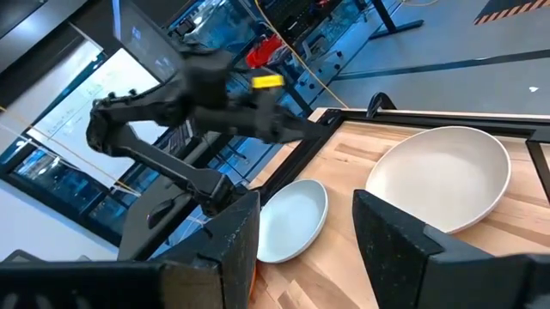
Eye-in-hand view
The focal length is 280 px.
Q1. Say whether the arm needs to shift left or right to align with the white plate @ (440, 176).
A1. right

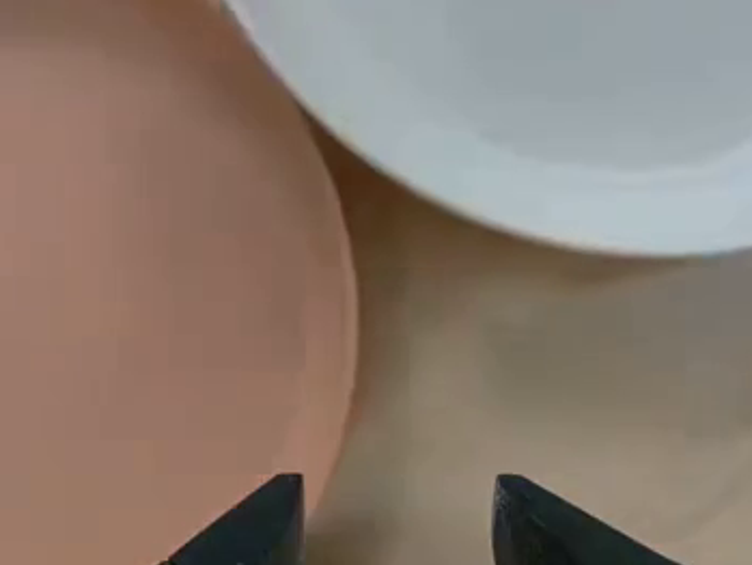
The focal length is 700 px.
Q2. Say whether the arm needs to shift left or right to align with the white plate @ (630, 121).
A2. right

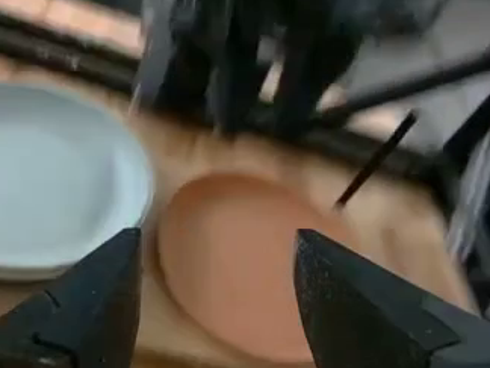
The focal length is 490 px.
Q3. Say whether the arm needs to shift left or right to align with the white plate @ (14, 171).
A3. left

